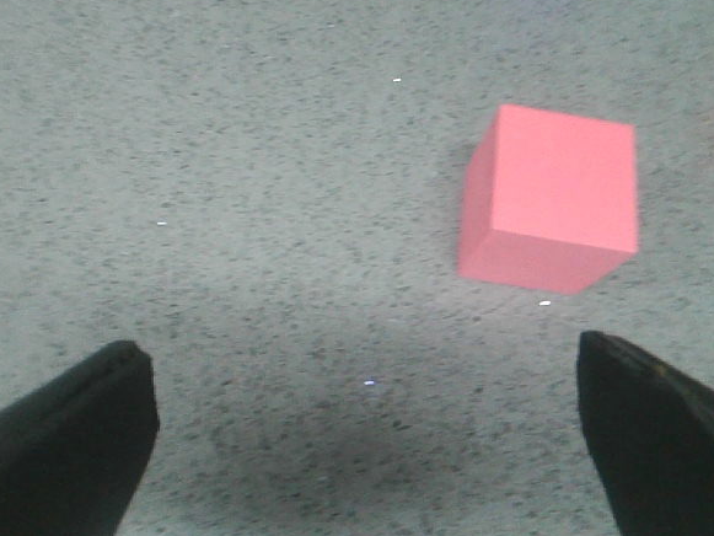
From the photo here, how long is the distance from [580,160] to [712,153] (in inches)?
5.25

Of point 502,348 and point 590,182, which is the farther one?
point 502,348

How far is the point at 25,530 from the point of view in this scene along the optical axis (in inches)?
2.71

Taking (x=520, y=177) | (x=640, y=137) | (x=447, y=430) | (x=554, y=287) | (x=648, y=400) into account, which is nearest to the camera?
(x=648, y=400)

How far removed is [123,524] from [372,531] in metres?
0.100

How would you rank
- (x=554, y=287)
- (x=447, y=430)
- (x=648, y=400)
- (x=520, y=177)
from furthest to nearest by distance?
(x=554, y=287), (x=447, y=430), (x=520, y=177), (x=648, y=400)

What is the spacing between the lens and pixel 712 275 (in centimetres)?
31.0

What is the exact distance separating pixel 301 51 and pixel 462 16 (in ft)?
0.327

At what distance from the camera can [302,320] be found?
0.283m

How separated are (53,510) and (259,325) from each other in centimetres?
20.6

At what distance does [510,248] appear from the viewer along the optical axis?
10.10 inches

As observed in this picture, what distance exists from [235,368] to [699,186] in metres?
0.263

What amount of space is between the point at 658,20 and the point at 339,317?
273mm

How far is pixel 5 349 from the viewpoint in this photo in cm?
26.8

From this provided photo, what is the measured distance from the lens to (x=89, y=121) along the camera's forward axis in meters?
0.308

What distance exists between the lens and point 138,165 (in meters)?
0.302

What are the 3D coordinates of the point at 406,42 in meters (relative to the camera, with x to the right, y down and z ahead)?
(0.028, -0.130, 0.343)

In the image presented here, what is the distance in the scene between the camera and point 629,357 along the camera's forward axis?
0.088 metres

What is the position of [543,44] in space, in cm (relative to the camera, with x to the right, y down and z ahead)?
(11.0, -13.2, 35.0)

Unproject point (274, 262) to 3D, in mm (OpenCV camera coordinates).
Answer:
(-40, -3, 291)

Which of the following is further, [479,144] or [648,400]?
[479,144]

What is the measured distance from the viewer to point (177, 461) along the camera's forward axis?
0.258 metres

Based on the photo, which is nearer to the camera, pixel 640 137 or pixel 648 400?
pixel 648 400
